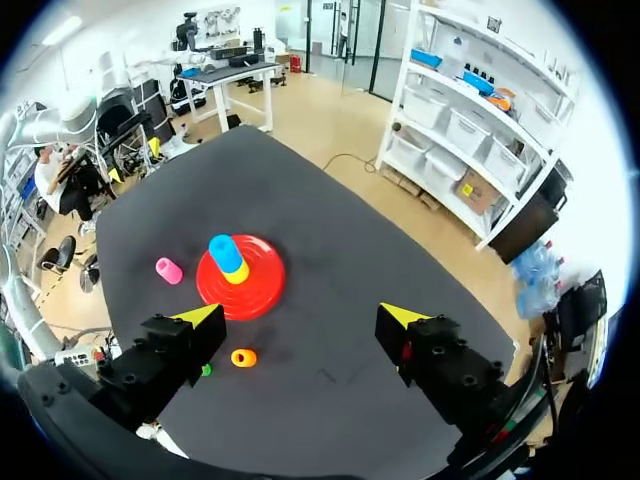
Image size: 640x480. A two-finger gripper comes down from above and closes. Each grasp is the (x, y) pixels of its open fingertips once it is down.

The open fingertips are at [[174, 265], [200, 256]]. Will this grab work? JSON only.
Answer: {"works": false, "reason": "finger_hits_object"}

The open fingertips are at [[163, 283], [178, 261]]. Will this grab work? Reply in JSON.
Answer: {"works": true}

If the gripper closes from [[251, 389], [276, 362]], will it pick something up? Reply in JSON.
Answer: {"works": false, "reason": "misses"}

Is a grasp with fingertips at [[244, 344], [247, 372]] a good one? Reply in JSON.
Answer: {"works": true}

